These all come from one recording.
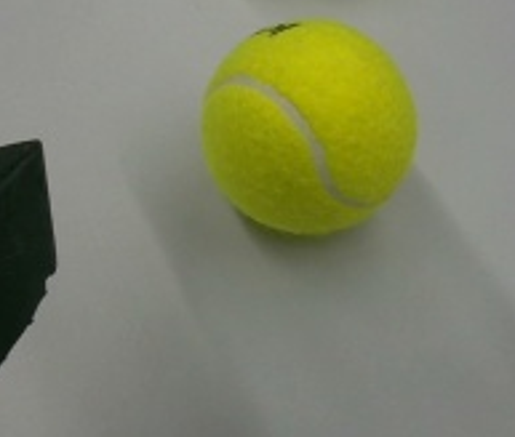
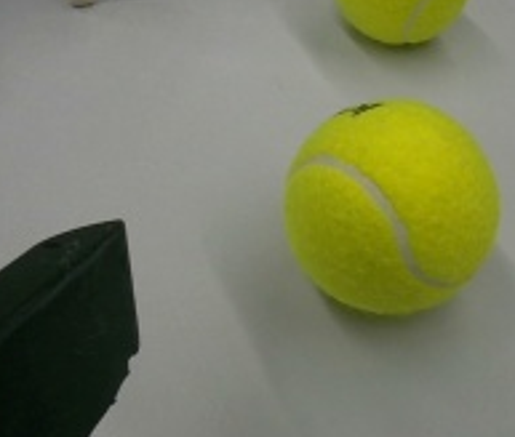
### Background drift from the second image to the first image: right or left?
Left.

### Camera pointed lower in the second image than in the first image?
No.

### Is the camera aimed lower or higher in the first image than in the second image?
Lower.

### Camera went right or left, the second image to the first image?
Right.

